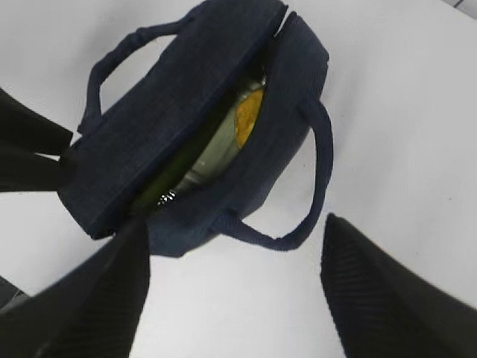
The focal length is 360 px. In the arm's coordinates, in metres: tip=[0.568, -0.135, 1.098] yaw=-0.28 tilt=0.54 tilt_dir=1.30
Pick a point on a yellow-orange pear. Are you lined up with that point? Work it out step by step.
Yellow-orange pear: at (247, 118)
Where the gripper would land: (232, 217)
Offset right in the image ≈ 0.011 m
Offset up in the image ≈ 0.072 m
Image right, in the arm's axes = (cos(yaw), sin(yaw)) = (cos(-0.28), sin(-0.28)) = (0.961, -0.276)
Image up, in the arm's axes = (-sin(yaw), cos(yaw)) = (0.276, 0.961)
Move = offset right × image right + offset up × image up = 0.011 × (0.961, -0.276) + 0.072 × (0.276, 0.961) = (0.030, 0.066) m
Target = tip + move = (0.568, -0.135) + (0.030, 0.066) = (0.598, -0.069) m
Distance to move = √(0.030² + 0.066²) = 0.072 m
Lined up (within 0.02 m)? 0.072 ≥ 0.02, so no
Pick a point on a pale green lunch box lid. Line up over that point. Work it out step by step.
Pale green lunch box lid: at (212, 160)
Where the gripper would land: (232, 217)
Offset right in the image ≈ -0.013 m
Offset up in the image ≈ 0.043 m
Image right, in the arm's axes = (cos(yaw), sin(yaw)) = (cos(-0.28), sin(-0.28)) = (0.961, -0.276)
Image up, in the arm's axes = (-sin(yaw), cos(yaw)) = (0.276, 0.961)
Move = offset right × image right + offset up × image up = -0.013 × (0.961, -0.276) + 0.043 × (0.276, 0.961) = (-0.001, 0.045) m
Target = tip + move = (0.568, -0.135) + (-0.001, 0.045) = (0.567, -0.090) m
Distance to move = √((-0.001)² + 0.045²) = 0.045 m
Lined up to begin with (within 0.02 m)? 0.045 ≥ 0.02, so no
